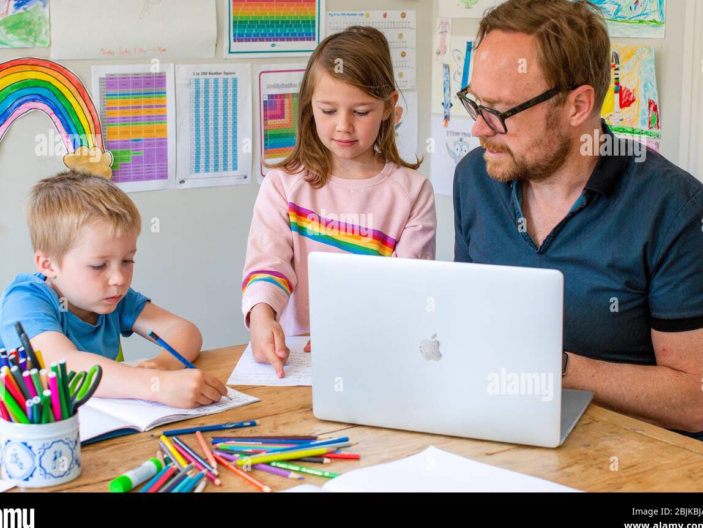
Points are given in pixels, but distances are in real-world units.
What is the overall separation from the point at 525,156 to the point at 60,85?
156 centimetres

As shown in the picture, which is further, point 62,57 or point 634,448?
point 62,57

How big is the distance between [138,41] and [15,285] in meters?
1.37

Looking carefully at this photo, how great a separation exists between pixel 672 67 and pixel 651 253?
38.5 inches

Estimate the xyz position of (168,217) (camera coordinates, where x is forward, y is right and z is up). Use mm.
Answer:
(2818, -603, 154)

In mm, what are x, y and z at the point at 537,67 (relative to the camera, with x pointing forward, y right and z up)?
(1575, 341, 360)

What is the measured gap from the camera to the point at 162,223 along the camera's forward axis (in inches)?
111

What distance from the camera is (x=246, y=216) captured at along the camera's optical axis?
299 cm

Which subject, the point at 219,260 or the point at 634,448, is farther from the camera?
the point at 219,260

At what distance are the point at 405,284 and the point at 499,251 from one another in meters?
0.58

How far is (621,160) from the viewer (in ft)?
5.18

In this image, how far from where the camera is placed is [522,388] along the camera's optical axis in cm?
117

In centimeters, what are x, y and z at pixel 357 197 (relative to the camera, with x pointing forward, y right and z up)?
(203, 1, 16)

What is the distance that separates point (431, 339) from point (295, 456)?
9.6 inches

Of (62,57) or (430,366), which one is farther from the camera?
(62,57)

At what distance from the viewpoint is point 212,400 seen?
1.35 meters

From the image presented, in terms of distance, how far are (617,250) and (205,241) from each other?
5.53 ft

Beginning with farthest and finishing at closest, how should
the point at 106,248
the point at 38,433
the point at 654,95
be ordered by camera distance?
the point at 654,95, the point at 106,248, the point at 38,433

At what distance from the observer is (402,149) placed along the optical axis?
325cm

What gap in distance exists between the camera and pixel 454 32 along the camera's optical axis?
3.13 metres

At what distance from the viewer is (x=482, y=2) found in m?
2.97

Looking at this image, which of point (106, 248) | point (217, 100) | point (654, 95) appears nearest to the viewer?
point (106, 248)

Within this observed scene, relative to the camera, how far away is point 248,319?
177cm
